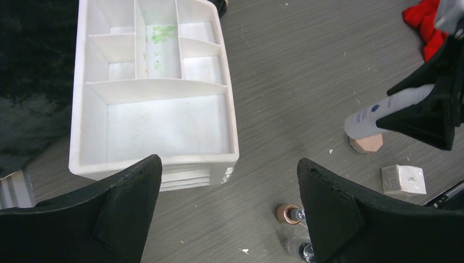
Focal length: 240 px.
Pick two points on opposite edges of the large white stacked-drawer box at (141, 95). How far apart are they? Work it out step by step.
True span ≈ 17.5 cm
Edges: (73, 95), (232, 95)
Apparent span = 232 − 73 = 159 px
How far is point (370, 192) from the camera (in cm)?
8.9
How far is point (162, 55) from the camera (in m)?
0.333
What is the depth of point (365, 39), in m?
0.638
